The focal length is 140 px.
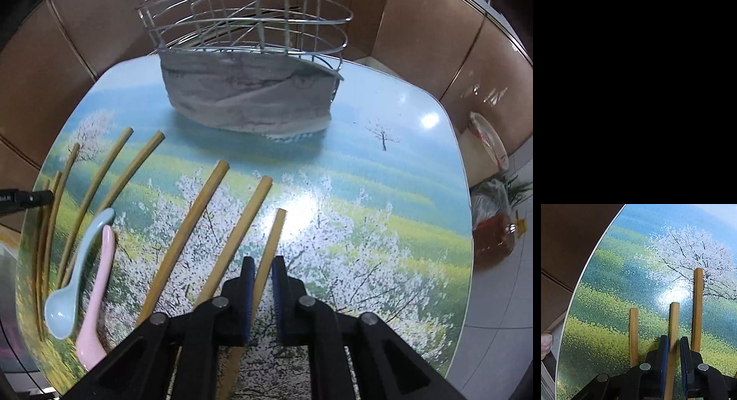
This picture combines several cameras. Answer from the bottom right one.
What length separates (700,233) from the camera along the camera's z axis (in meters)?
0.149

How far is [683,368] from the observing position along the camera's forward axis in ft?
0.261

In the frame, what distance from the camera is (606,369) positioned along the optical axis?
12.3 centimetres

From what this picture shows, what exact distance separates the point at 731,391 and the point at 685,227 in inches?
6.94

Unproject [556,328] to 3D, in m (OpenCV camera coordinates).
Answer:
(-0.408, 0.122, 0.579)

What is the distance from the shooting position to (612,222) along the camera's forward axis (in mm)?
153

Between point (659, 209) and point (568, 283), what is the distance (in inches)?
13.03

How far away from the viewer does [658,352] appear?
9.4cm

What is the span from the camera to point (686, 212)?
15.6cm

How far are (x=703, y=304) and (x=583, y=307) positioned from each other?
12.4 centimetres

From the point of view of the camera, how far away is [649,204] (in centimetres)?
15.8

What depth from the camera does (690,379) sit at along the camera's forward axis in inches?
2.60

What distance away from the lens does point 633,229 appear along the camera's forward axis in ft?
0.491

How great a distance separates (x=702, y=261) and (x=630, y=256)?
0.081 metres

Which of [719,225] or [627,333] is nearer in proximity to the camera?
[627,333]

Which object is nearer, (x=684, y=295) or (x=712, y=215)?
(x=684, y=295)

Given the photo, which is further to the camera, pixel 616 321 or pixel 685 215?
pixel 685 215

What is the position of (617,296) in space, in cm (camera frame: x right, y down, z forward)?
(-2.1, -0.5, 13.5)

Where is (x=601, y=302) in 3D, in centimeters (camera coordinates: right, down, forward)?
(-3.7, 0.0, 13.4)

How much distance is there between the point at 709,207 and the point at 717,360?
0.218 meters

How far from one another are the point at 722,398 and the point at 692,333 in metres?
0.087
